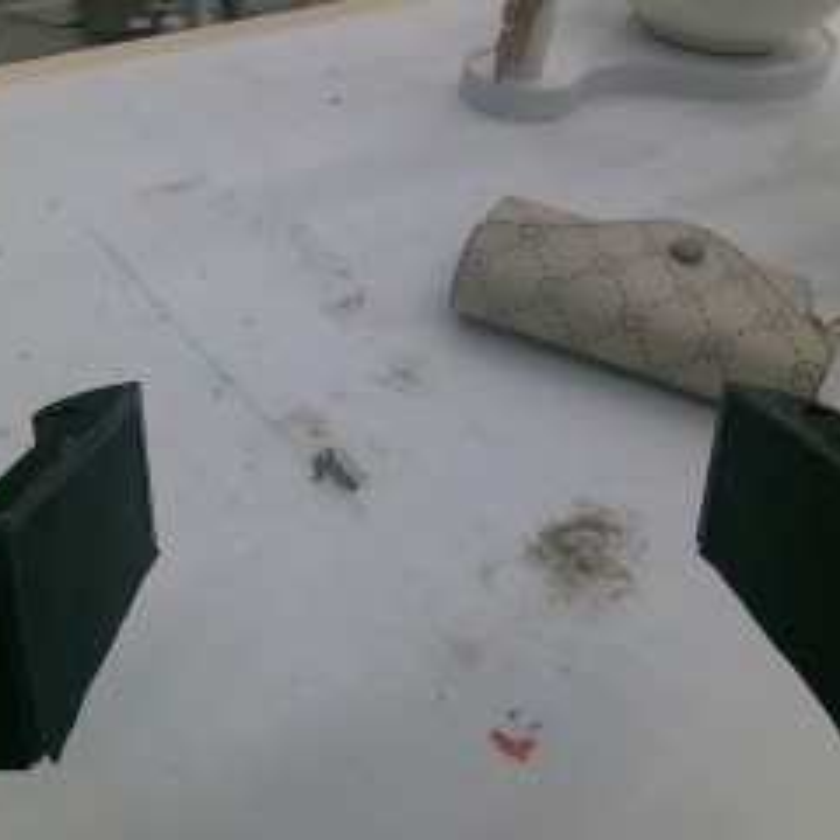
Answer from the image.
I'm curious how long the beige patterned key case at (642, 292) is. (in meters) 0.106 metres.
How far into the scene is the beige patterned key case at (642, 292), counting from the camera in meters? 0.222 metres.
